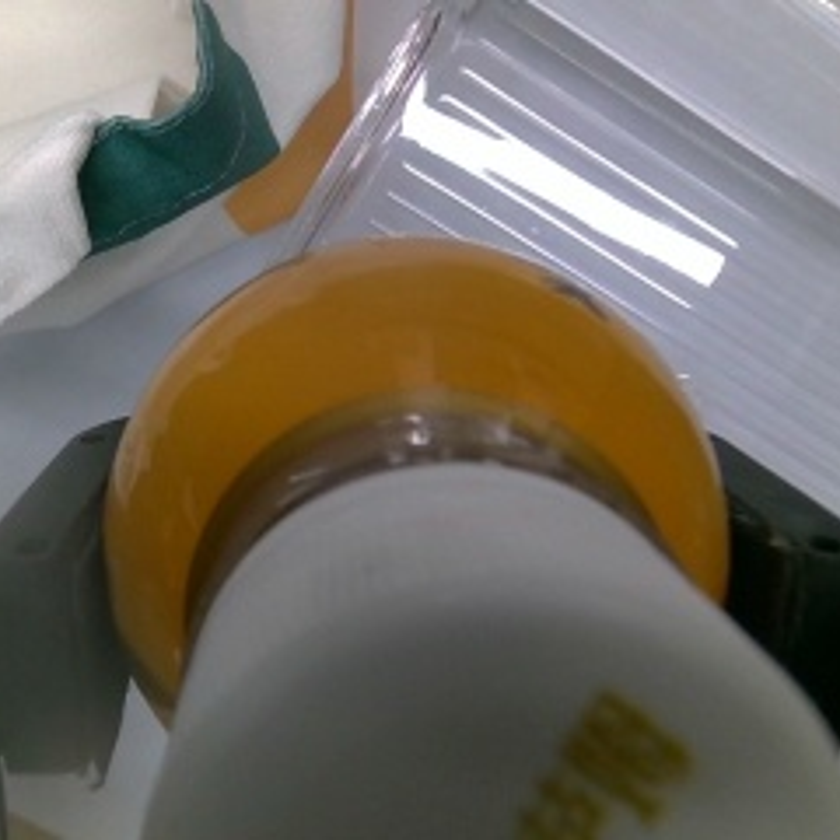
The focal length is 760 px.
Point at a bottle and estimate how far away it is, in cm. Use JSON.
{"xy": [446, 659], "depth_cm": 4.9}
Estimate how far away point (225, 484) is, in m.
0.076
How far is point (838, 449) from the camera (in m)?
0.254
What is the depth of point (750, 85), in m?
0.230
